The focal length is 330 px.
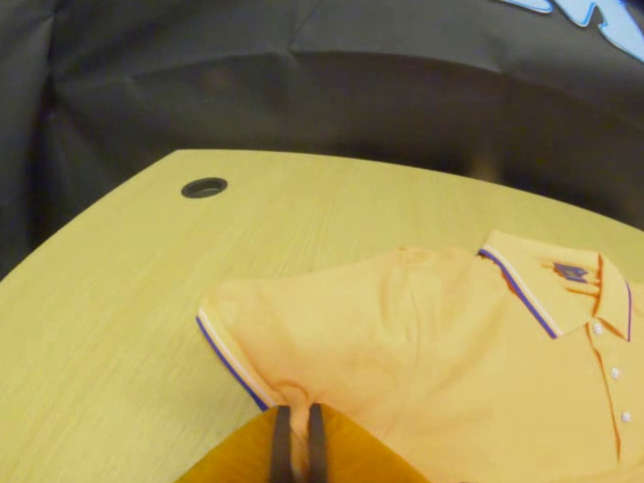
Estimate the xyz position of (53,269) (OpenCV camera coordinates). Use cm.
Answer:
(-27.3, 2.3, 24.0)

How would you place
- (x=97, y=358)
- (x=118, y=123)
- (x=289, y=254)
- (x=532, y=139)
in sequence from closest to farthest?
1. (x=97, y=358)
2. (x=289, y=254)
3. (x=532, y=139)
4. (x=118, y=123)

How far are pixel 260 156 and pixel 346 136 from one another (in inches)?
5.14

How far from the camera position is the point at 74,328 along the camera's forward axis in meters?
0.187

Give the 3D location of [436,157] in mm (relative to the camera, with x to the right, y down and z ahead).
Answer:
(168, -143, 434)

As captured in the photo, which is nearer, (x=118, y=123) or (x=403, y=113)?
(x=403, y=113)

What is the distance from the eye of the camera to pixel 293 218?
306 millimetres

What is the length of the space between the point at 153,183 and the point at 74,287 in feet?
0.679

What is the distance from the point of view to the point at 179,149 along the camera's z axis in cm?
51.0

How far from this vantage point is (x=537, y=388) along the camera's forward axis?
0.497 feet

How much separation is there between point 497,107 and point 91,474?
602 mm

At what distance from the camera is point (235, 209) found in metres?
0.320

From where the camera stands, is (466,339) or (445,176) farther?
(445,176)

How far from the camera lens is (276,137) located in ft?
1.555

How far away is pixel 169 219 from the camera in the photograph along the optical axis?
0.308 m

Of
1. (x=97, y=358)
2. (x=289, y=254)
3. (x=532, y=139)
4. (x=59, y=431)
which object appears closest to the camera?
(x=59, y=431)

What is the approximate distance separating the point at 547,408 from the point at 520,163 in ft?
1.305

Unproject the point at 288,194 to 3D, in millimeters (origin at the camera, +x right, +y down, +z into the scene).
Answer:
(-36, -59, 344)

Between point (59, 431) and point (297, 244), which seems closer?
point (59, 431)

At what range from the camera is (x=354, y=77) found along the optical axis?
40.0cm

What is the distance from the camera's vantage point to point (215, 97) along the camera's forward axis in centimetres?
45.4

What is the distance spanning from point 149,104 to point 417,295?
572 mm

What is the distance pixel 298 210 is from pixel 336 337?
175 millimetres
